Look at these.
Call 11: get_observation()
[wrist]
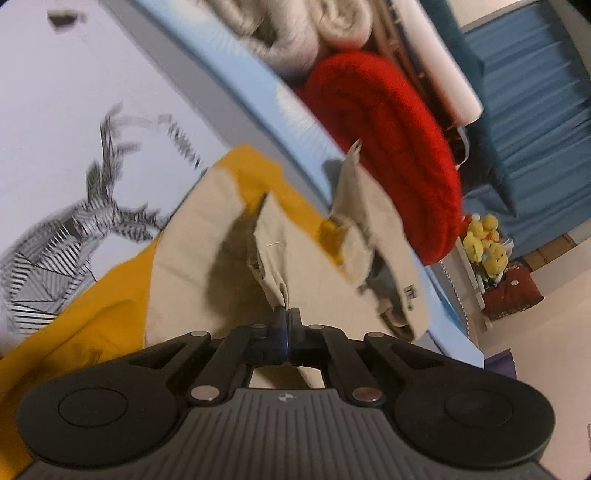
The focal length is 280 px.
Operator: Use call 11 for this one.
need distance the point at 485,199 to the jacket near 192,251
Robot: 194 cm
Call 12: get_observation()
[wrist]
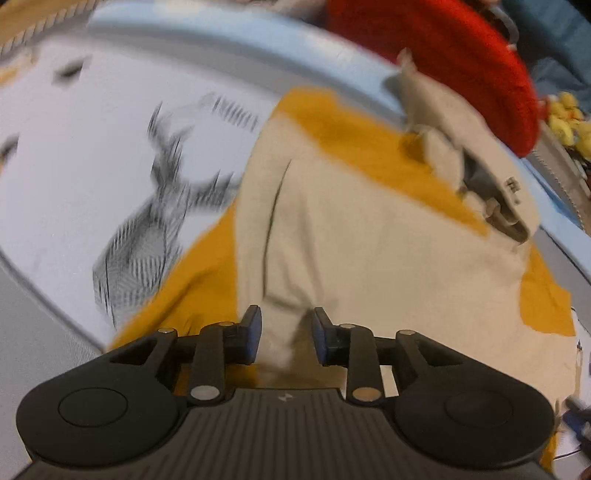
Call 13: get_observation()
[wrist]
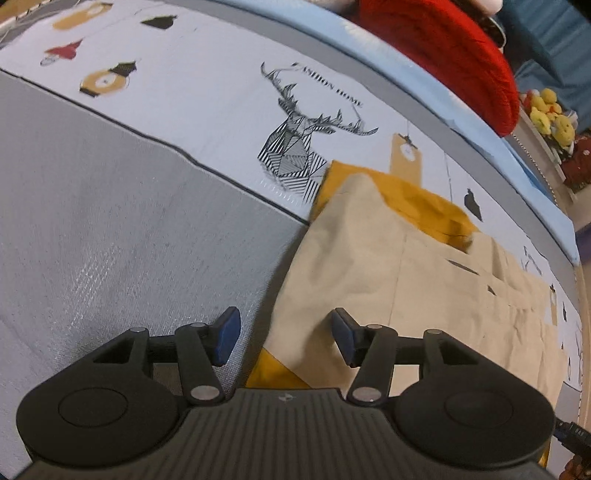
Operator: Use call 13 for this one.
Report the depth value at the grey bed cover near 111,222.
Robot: 18 cm
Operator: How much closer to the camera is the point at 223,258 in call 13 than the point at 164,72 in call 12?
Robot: 7 cm
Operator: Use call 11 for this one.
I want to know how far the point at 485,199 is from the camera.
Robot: 150 cm
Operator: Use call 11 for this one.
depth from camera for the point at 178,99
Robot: 28 cm
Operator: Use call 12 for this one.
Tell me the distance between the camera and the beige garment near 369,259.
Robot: 19 cm
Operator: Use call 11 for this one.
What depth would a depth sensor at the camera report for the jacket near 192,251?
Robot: 19 cm
